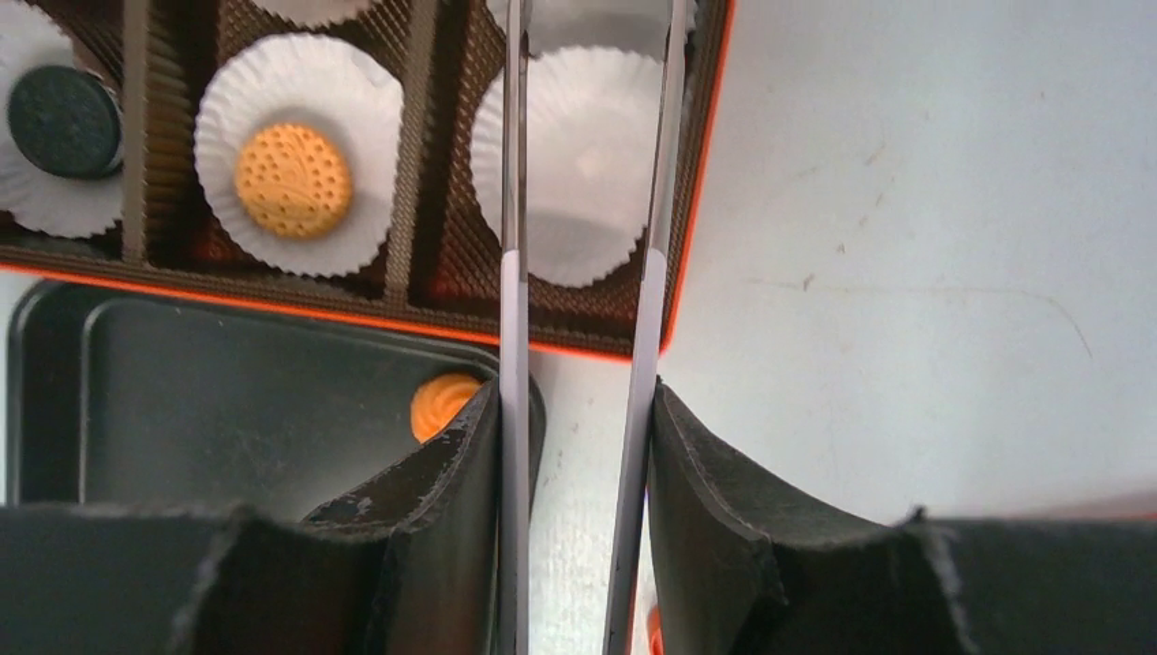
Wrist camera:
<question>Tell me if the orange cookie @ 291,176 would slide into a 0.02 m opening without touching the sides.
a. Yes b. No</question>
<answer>b</answer>
